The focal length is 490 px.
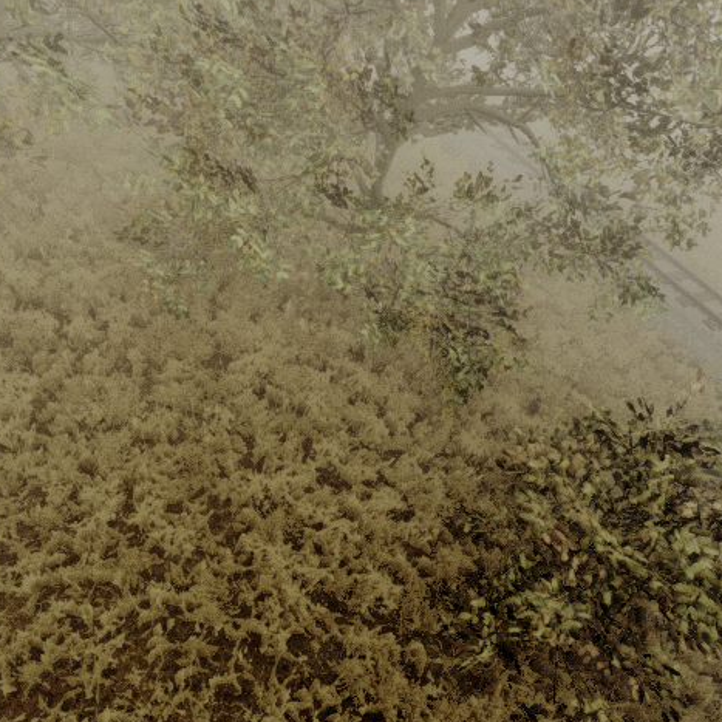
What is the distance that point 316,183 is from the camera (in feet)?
22.9

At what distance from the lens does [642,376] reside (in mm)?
12454

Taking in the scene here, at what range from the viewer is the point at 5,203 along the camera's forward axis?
344 inches

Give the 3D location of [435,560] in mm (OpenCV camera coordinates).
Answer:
(1070, 2900, 7243)

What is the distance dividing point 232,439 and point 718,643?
638 centimetres

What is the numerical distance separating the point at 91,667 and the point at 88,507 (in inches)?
68.0

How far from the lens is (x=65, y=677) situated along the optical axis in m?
5.02

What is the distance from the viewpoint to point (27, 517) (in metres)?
5.76

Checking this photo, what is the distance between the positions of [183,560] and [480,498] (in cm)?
474

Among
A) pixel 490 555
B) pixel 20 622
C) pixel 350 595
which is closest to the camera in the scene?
pixel 20 622

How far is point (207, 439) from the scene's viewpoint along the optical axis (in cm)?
743

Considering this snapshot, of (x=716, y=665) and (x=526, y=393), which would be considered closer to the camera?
(x=716, y=665)

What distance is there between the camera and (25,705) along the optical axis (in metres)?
5.01

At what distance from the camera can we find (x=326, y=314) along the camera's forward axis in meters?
9.94

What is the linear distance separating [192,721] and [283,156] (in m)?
8.79

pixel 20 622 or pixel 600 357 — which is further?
pixel 600 357

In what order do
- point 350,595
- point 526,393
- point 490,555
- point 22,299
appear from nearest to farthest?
point 350,595, point 490,555, point 22,299, point 526,393

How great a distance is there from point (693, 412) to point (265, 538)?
10661mm

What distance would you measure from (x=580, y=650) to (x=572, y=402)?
17.0ft

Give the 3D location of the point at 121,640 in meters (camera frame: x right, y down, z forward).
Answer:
(-2.75, 3.20, 5.63)

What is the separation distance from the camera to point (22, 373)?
733 centimetres

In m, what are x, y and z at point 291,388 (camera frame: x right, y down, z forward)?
(-1.23, 0.49, 8.64)

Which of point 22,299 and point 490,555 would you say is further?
point 22,299
